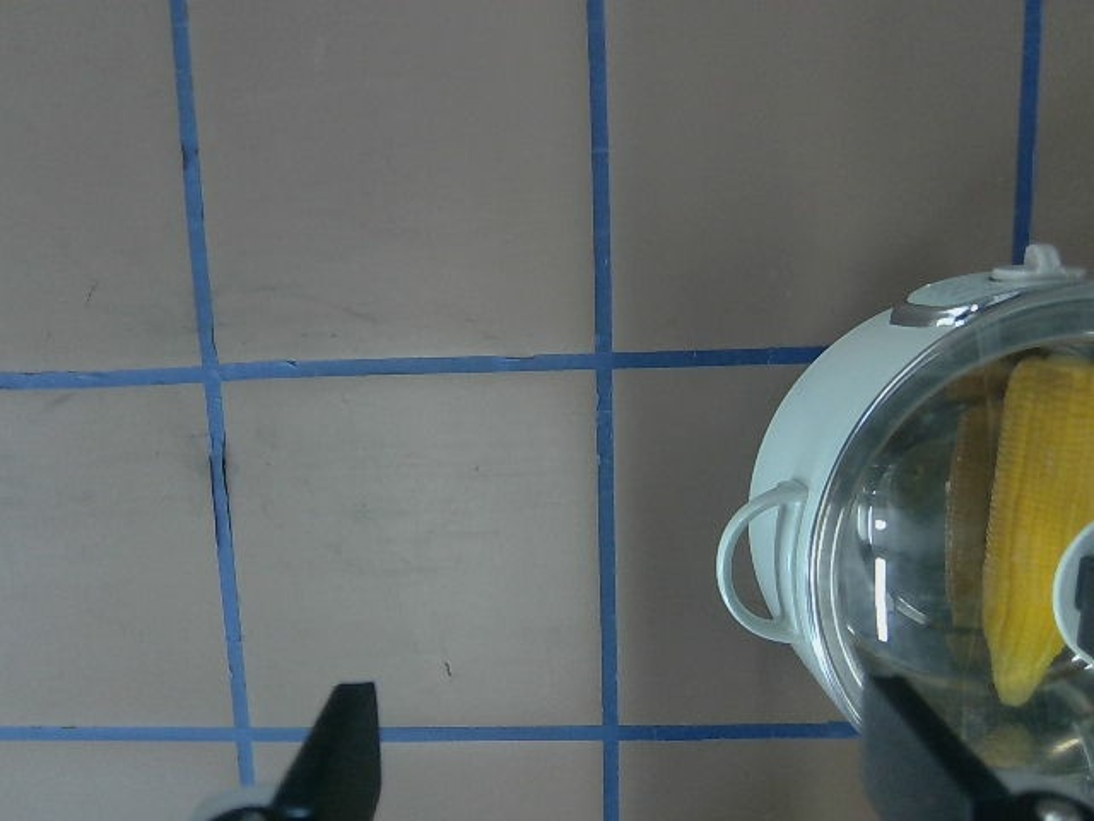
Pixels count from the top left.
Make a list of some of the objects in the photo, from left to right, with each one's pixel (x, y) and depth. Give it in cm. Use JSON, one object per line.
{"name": "white pot", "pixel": [800, 513], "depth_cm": 35.3}
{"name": "glass lid", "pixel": [952, 555], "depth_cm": 43.5}
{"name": "yellow corn cob", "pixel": [1043, 479], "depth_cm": 38.0}

